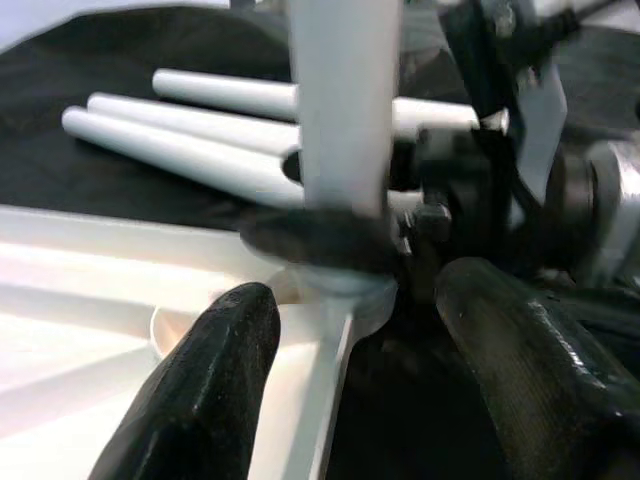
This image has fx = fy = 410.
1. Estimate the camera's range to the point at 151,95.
~44.5 cm
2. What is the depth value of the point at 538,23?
~12.5 cm
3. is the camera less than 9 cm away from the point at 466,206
no
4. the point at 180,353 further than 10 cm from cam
no
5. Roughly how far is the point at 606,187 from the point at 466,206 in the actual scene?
~5.3 cm
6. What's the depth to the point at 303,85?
~16.0 cm
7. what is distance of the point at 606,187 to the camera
~15.7 cm
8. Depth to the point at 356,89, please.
~15.4 cm
